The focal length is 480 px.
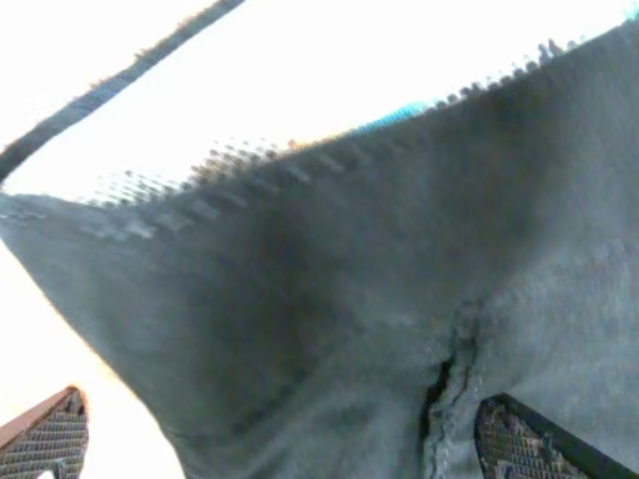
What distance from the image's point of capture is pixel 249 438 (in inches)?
3.92

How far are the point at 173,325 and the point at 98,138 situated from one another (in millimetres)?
35

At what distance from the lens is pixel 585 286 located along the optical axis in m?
0.11

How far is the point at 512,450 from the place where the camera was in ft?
0.28

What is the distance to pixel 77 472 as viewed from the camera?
88mm

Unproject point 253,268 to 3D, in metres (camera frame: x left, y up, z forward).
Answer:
(0.012, -0.005, 0.084)

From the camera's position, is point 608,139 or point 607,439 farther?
point 607,439

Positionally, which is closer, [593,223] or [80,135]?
[80,135]

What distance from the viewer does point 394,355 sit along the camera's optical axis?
0.328ft

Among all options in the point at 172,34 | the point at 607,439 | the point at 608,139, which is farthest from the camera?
the point at 607,439

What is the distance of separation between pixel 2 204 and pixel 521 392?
0.11 meters

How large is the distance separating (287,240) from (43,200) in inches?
1.56

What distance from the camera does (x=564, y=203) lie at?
0.10m

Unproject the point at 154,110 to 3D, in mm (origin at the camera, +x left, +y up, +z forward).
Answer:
(24, 19, 68)

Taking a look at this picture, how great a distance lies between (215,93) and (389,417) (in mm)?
77

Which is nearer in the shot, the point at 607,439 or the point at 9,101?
the point at 9,101

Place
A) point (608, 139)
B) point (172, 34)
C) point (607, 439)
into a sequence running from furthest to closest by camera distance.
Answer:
1. point (607, 439)
2. point (608, 139)
3. point (172, 34)

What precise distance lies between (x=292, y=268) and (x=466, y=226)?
3.4 cm

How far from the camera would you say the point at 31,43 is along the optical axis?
6.0cm

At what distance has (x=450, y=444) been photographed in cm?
11.2

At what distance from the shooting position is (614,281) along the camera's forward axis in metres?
0.11

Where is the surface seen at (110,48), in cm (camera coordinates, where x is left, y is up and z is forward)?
(2.8, 2.5, 6.2)

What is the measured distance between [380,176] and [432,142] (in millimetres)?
10
